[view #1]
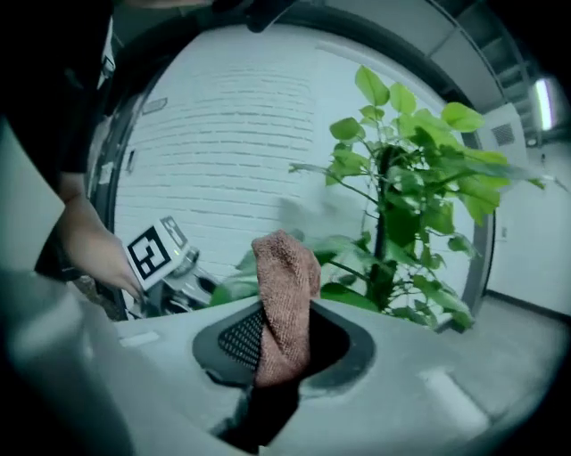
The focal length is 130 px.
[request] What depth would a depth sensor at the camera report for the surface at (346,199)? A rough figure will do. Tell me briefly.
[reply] About 66 centimetres.
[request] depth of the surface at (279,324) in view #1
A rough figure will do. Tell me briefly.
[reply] Maybe 7 centimetres.
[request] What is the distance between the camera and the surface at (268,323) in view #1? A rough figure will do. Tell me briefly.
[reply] I'd estimate 8 centimetres.
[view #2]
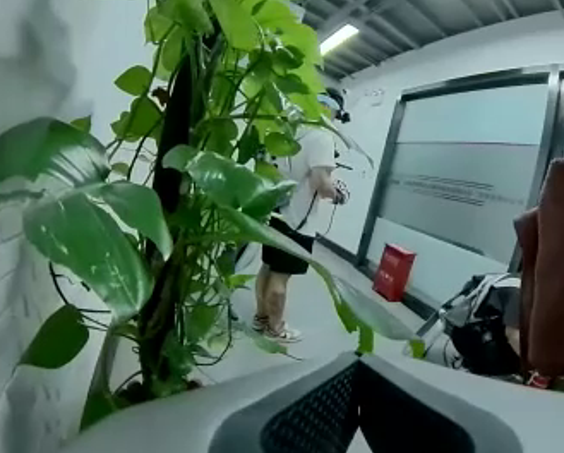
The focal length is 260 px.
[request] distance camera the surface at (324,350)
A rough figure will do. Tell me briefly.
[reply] Around 166 centimetres.
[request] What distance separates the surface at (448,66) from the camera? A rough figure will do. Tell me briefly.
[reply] Looks like 234 centimetres.
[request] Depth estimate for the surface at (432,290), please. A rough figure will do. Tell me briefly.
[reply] Its depth is about 230 centimetres.
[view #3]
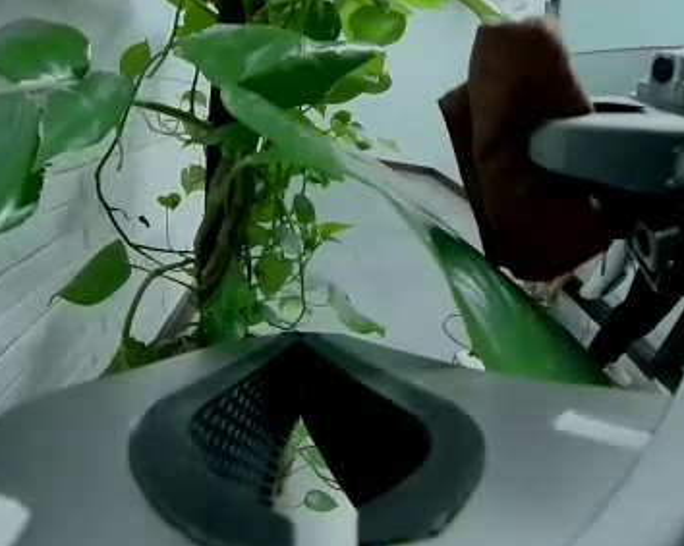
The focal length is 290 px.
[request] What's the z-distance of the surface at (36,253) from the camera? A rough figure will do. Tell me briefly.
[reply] Close to 35 centimetres.
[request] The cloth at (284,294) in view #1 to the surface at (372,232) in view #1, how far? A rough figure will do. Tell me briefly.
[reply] 77 centimetres
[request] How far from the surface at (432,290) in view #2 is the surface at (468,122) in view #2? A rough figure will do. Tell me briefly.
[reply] The distance is about 185 centimetres.
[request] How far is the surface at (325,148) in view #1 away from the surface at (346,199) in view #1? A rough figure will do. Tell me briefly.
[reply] roughly 29 centimetres
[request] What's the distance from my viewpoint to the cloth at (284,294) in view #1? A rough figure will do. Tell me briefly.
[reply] Somewhere near 8 centimetres.
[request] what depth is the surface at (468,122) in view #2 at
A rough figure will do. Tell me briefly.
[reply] Approximately 211 centimetres.
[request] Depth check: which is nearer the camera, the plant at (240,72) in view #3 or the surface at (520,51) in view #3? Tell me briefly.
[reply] The surface at (520,51) in view #3 is nearer the lens.
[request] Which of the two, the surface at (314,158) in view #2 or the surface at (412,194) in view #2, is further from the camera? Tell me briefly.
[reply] the surface at (412,194) in view #2
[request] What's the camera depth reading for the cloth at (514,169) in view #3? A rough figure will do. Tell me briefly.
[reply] That's 15 centimetres.
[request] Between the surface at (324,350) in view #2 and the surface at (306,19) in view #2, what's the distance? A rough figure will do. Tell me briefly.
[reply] About 410 centimetres.
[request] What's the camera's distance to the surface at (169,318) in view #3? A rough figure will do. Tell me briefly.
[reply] 101 centimetres.
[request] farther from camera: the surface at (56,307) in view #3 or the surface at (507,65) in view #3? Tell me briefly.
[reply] The surface at (56,307) in view #3, by depth.
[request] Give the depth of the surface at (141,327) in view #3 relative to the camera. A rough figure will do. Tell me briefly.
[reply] I'd estimate 84 centimetres.
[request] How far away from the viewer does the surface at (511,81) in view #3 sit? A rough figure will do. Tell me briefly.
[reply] Approximately 11 centimetres.
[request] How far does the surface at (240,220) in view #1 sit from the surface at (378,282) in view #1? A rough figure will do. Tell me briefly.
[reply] Estimated: 61 centimetres.
